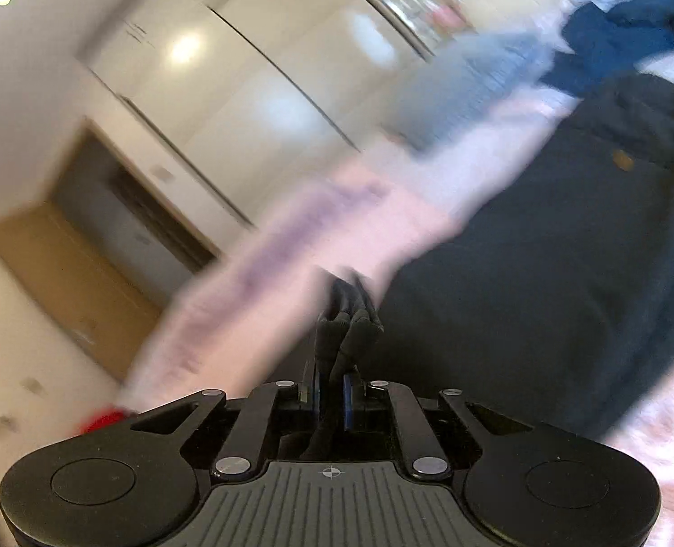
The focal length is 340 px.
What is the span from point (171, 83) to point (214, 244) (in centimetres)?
112.1

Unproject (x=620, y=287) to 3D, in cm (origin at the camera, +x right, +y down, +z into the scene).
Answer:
(15.9, 0.5, 13.8)

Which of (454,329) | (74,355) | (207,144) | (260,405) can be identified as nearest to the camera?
(260,405)

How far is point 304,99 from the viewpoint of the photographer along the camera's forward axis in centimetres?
183.4

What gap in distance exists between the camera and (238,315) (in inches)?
28.43

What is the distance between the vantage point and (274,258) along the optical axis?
725 millimetres

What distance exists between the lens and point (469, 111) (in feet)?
1.840

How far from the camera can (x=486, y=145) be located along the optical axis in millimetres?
473

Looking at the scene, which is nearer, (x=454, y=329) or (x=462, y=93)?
(x=454, y=329)

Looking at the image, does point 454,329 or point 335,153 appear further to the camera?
point 335,153

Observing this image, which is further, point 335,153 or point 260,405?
point 335,153

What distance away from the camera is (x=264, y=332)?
22.93 inches

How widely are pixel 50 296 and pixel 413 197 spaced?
2046 mm

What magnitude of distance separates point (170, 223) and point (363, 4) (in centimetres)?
245.1

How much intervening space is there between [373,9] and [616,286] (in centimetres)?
227.3

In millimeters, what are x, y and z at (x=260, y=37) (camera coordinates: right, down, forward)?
(-463, -1466, 1650)

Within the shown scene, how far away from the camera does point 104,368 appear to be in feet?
5.088

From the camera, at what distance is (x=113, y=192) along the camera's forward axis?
100.44 inches

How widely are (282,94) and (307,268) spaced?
5.280ft

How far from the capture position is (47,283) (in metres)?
1.456

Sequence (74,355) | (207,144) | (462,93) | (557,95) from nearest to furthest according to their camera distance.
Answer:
(557,95)
(462,93)
(74,355)
(207,144)

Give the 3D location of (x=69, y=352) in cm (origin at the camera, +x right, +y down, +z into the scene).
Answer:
(-153.7, 43.4, 142.9)

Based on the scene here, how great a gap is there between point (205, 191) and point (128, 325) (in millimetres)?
1026
